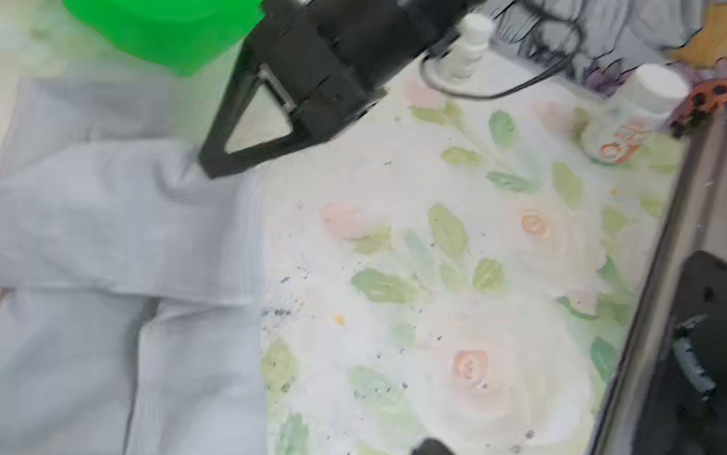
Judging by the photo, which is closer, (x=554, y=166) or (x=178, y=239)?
(x=178, y=239)

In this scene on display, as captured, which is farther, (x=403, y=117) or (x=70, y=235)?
(x=403, y=117)

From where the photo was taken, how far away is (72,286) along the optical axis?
0.33 metres

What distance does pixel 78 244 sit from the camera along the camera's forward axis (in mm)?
315

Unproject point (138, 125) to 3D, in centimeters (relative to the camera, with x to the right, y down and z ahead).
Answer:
(-20.9, -9.0, 45.6)

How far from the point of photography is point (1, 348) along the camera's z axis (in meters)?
0.32

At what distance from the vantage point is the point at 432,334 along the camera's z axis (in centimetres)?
43.6

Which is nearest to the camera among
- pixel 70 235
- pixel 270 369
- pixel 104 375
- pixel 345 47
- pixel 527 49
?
pixel 345 47

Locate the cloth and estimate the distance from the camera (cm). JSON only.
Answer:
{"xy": [117, 246], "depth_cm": 32.2}

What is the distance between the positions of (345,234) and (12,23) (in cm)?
41.6

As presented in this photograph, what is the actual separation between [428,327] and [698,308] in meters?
0.21

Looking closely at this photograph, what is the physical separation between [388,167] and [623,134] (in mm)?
212

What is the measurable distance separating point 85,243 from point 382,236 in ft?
0.81

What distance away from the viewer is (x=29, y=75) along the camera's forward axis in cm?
44.9

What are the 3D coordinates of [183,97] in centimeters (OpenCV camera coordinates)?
(-17.7, -12.1, 49.2)

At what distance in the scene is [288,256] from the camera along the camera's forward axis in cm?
43.2

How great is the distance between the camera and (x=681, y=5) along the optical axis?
2.103ft

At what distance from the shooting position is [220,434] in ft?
1.06
